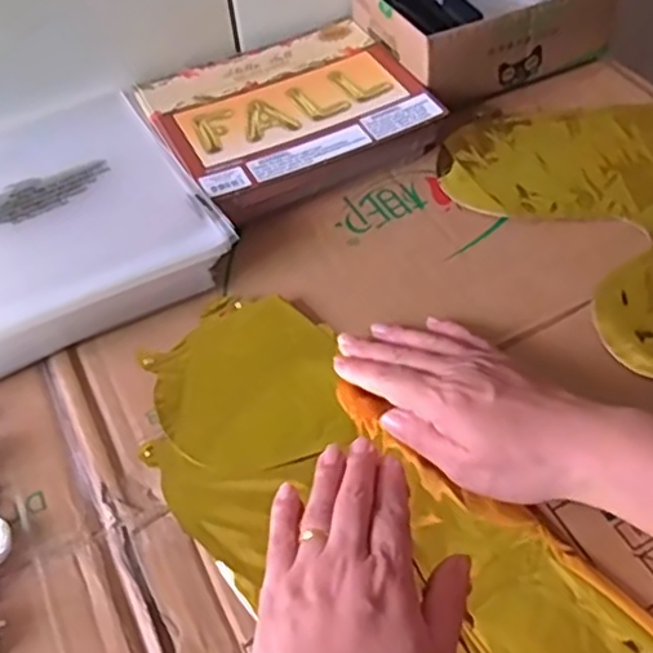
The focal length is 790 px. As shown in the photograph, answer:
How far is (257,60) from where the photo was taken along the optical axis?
2.157 feet

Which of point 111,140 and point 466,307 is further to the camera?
point 111,140

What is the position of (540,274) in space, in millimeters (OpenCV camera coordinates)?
(142, -35, 519)

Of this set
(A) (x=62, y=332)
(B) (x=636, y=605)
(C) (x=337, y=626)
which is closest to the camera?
(C) (x=337, y=626)

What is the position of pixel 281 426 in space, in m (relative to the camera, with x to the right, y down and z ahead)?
(-0.026, 0.059, 0.465)

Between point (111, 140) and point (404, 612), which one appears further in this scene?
point (111, 140)

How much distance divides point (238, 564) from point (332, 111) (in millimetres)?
353

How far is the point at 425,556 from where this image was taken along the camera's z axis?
1.326 feet

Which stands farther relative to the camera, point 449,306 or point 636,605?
point 449,306

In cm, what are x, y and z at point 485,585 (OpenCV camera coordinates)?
(8.0, 13.0, 39.5)

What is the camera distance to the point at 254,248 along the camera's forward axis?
556 mm

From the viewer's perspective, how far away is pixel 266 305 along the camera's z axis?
510 mm

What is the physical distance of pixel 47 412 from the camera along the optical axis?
0.482 meters

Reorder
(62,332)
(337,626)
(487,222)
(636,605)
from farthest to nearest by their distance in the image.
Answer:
1. (487,222)
2. (62,332)
3. (636,605)
4. (337,626)

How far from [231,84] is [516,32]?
230mm

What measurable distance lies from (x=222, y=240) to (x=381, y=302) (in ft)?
0.369

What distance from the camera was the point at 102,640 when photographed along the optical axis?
390mm

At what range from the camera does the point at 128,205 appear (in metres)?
0.551

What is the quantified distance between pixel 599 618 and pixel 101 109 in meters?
0.507

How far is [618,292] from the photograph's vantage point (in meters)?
0.503

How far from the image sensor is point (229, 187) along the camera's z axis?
1.810 ft

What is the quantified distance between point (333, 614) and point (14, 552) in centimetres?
18.2

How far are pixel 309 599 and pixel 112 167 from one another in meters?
0.361
